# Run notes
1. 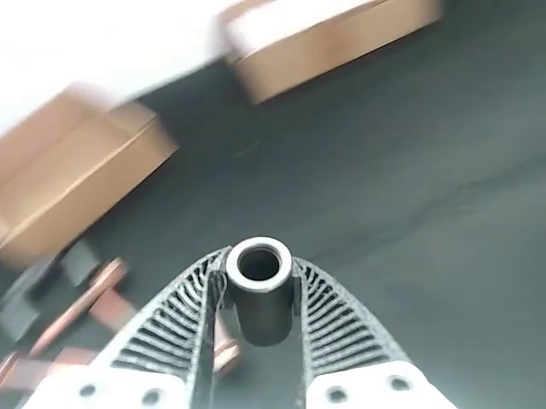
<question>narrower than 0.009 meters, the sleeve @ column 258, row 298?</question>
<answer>nope</answer>
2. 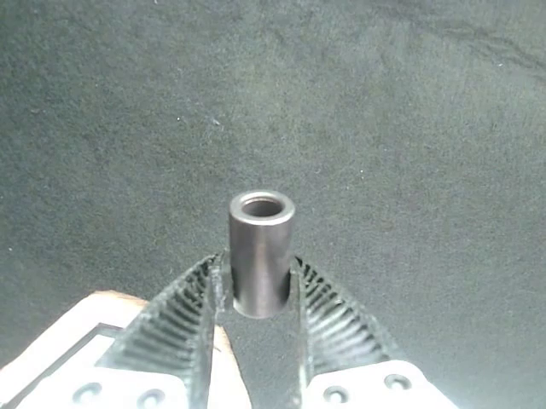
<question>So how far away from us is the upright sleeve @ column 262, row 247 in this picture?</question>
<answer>0.113 meters</answer>
